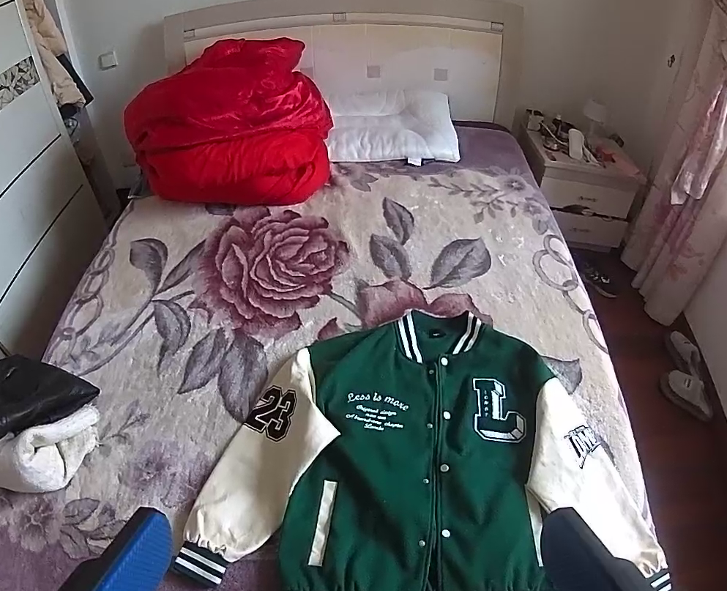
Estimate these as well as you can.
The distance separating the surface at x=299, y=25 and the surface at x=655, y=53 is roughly 7.1 feet.
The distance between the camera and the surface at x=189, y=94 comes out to 6.0 feet.
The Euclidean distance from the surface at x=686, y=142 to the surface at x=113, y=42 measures 10.9 feet.
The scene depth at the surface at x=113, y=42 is 7.3 feet.
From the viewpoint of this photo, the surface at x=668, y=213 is 7.3 feet away.
